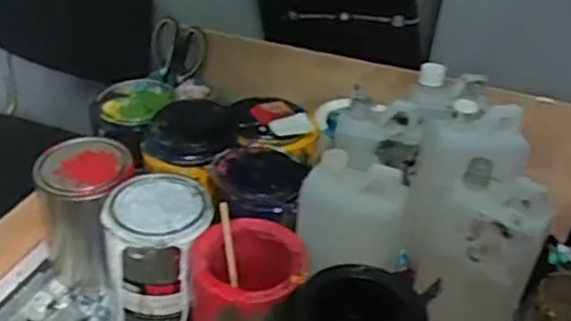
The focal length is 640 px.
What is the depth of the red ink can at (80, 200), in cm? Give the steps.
Edges: (104, 137), (66, 285)
Real size ≈ 18.1 cm
Size in the image = √((104 − 66)² + (285 − 137)²) = 153 px
Distance = focal length × real size / size in the image = 640 × 18.1 / 153 = 75.7 cm
